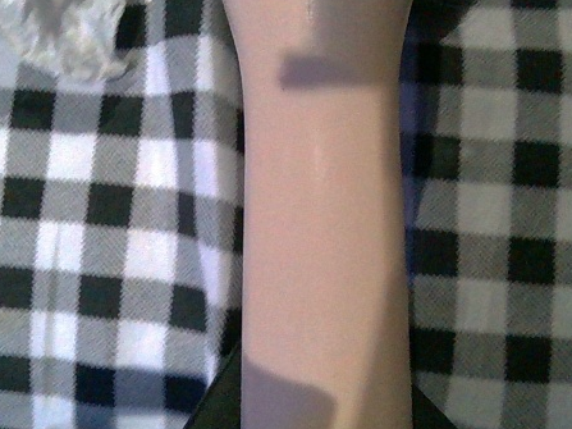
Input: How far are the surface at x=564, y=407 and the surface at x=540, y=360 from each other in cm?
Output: 1
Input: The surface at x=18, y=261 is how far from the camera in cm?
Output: 11
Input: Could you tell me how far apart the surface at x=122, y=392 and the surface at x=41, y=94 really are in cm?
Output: 7
